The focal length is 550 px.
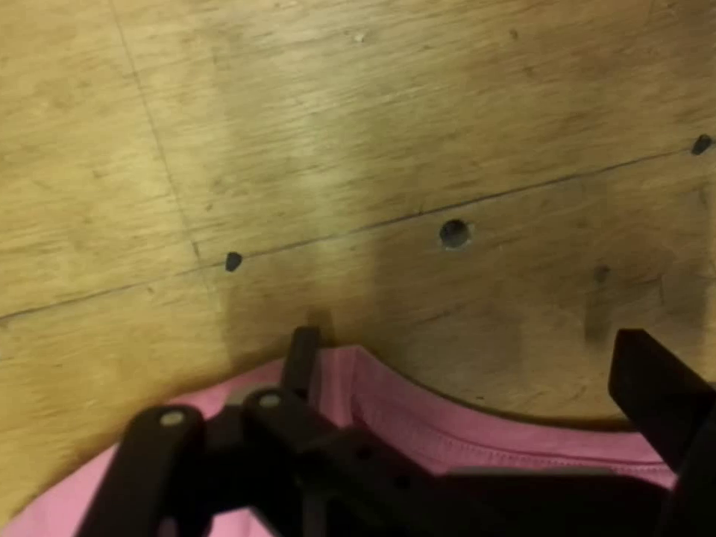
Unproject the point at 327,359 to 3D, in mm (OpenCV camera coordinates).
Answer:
(-10, 29, 172)

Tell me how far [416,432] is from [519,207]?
0.08 m

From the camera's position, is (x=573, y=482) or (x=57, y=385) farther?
(x=57, y=385)

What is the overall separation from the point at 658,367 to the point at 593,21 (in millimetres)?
96

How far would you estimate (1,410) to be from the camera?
0.614 feet

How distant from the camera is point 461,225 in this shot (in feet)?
0.55

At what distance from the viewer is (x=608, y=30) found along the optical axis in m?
0.15

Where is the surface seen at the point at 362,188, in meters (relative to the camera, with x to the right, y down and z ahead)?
(0.001, -0.024, 0.165)

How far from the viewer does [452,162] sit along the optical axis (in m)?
0.16

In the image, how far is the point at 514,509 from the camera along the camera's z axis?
86 mm

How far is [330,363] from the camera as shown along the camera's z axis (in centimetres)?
17.3

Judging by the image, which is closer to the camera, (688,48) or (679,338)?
(688,48)

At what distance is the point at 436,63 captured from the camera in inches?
6.15

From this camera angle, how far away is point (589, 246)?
16.9cm

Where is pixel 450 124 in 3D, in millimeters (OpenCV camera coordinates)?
(27, -42, 160)

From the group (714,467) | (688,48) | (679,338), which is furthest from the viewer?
(679,338)

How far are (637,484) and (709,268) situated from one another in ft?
0.35

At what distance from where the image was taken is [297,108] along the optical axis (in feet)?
0.52

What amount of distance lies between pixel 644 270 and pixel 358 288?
90 mm

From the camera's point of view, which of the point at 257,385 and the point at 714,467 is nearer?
the point at 714,467

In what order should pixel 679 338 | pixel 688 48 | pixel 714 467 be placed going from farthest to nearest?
pixel 679 338 → pixel 688 48 → pixel 714 467

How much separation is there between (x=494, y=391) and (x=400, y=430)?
0.03 m

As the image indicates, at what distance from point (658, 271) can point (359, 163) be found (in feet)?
0.33
